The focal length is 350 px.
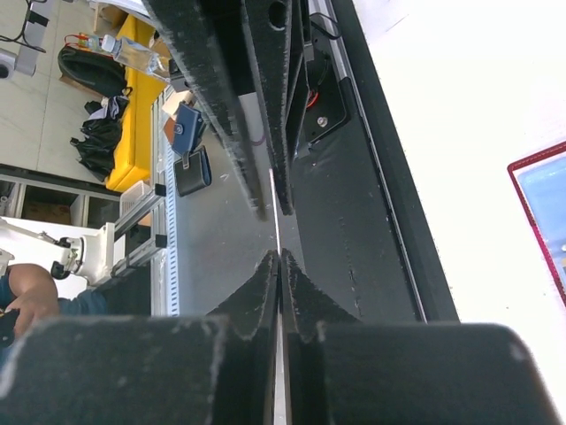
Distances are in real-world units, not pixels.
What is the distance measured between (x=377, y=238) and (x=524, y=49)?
22.0 centimetres

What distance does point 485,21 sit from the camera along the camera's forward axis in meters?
0.334

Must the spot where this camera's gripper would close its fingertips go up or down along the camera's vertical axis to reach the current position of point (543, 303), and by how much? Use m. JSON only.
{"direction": "down", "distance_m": 0.050}

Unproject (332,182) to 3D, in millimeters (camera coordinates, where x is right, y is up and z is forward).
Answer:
(62, 43, 436)

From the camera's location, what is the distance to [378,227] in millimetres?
381

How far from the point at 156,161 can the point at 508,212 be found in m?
0.760

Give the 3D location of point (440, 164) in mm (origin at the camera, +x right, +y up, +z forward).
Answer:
(157, 53, 344)

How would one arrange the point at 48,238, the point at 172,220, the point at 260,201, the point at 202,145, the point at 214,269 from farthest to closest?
the point at 48,238, the point at 172,220, the point at 202,145, the point at 214,269, the point at 260,201

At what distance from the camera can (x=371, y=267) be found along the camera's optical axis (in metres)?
0.378

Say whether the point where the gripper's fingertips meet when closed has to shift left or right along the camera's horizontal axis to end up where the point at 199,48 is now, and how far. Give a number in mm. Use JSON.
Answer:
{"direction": "left", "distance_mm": 30}

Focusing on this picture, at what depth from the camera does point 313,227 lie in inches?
17.58

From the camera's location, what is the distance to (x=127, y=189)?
2.433 metres

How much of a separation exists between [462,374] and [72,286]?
4.254 feet

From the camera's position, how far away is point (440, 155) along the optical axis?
13.60 inches

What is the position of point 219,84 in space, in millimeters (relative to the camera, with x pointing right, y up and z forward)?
(-25, 52, 135)

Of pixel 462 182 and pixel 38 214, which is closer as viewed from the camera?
pixel 462 182

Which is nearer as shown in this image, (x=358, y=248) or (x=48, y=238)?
(x=358, y=248)

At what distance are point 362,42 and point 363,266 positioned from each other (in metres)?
0.288

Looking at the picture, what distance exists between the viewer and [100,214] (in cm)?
256.2

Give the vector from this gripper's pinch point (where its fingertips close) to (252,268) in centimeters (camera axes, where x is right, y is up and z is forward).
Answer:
(-4.6, -6.0, 37.1)

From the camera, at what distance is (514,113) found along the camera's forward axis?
303 millimetres

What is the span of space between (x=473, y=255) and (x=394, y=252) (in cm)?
7.6

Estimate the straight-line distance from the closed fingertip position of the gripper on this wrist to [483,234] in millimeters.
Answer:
238

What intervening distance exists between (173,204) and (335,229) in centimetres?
44.5

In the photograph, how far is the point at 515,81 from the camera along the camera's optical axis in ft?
1.007

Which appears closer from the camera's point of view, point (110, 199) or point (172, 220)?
point (172, 220)

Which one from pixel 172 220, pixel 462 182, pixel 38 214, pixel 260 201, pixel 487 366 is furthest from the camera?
pixel 38 214
